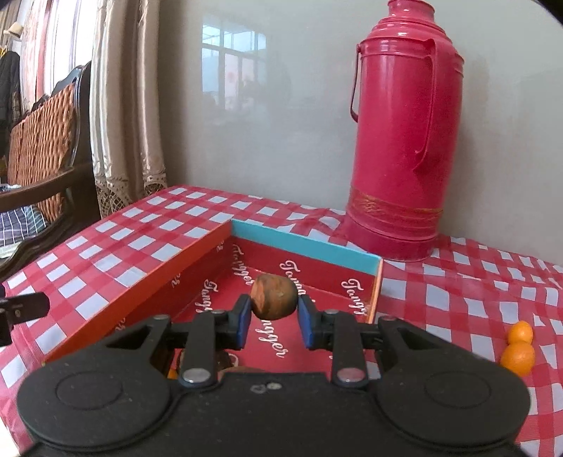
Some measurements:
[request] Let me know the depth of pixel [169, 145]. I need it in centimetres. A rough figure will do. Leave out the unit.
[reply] 60
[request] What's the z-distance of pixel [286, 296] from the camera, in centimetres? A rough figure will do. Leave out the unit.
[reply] 13
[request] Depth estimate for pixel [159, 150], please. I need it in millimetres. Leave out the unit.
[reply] 557
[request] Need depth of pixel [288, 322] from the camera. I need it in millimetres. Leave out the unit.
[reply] 228
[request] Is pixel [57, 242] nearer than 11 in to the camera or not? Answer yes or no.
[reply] No.
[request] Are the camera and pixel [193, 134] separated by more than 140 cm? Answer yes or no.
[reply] No.
